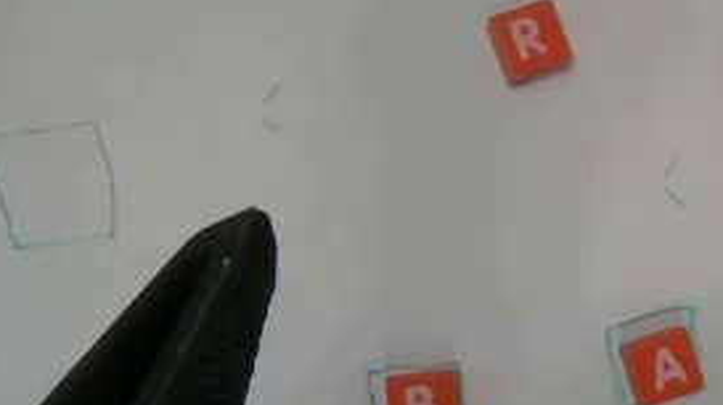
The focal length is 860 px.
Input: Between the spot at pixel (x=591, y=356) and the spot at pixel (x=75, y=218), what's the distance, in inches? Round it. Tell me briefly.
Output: Going straight from the spot at pixel (x=591, y=356) to the spot at pixel (x=75, y=218) covers 9 inches.
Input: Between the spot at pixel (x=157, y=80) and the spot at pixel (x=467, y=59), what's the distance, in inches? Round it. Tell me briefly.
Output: Going straight from the spot at pixel (x=157, y=80) to the spot at pixel (x=467, y=59) covers 5 inches.
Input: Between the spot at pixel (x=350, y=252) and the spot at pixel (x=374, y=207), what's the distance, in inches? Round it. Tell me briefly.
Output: Going straight from the spot at pixel (x=350, y=252) to the spot at pixel (x=374, y=207) covers 1 inch.
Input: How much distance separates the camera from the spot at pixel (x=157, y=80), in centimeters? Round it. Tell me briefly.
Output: From the viewpoint of this photo, the spot at pixel (x=157, y=80) is 40 centimeters away.
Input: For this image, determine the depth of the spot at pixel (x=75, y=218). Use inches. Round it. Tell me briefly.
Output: In this image, the depth of the spot at pixel (x=75, y=218) is roughly 15 inches.
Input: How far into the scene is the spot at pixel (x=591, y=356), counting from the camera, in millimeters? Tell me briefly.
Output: From where the picture was taken, the spot at pixel (x=591, y=356) is about 376 millimeters away.
